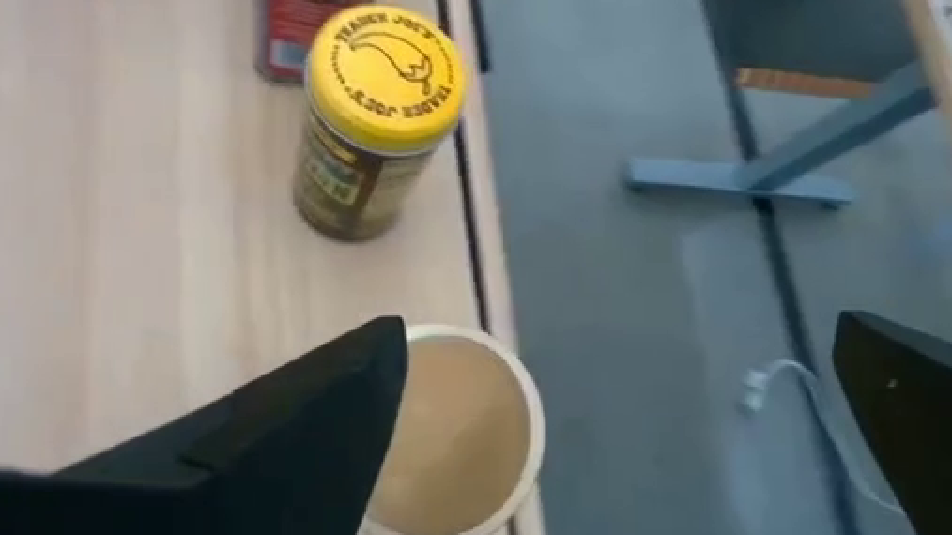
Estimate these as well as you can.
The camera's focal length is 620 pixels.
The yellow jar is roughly 4.4 cm across.
